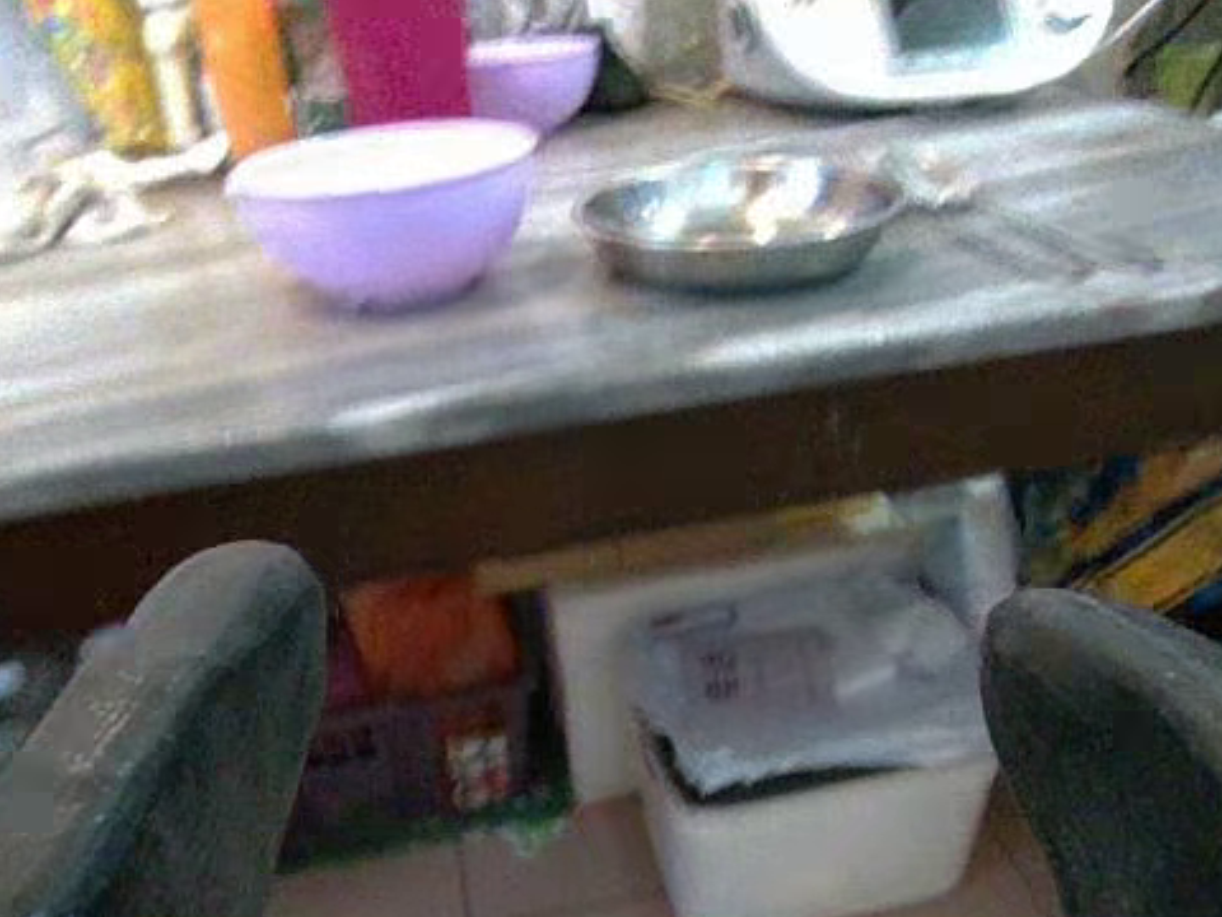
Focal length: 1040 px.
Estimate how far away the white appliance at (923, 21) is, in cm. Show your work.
True size ≈ 29.2 cm
Edges: (721, 21), (1108, 21)
Size in pixels = 1108 - 721 = 387 px
Distance from the camera = focal length * true size / size in pixels = 1040 * 29.2 / 387 = 78.5 cm
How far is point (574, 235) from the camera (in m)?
0.566
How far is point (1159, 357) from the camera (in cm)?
44.7
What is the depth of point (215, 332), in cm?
49.3
